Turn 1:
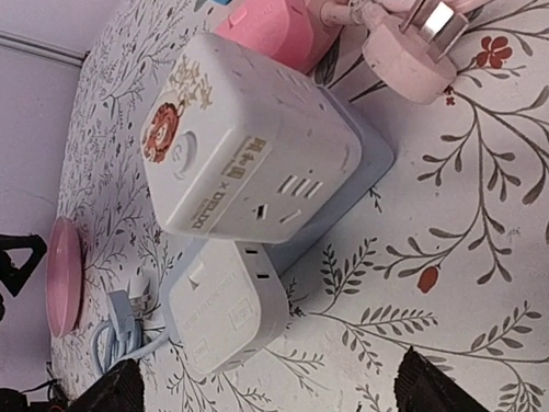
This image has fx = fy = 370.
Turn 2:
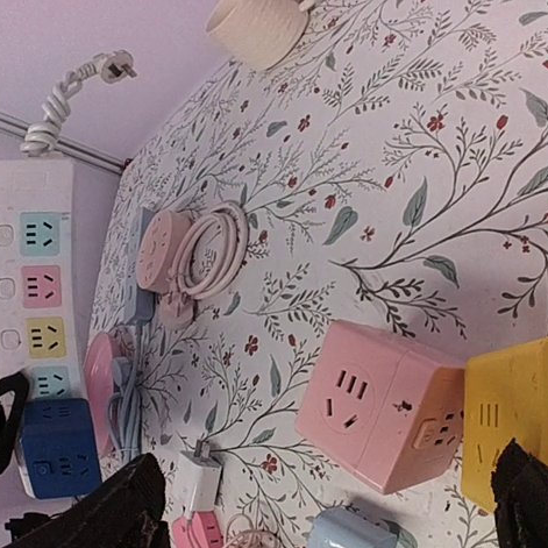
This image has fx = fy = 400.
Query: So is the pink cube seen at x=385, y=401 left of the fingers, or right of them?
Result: right
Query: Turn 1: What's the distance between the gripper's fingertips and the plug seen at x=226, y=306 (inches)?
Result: 2.5
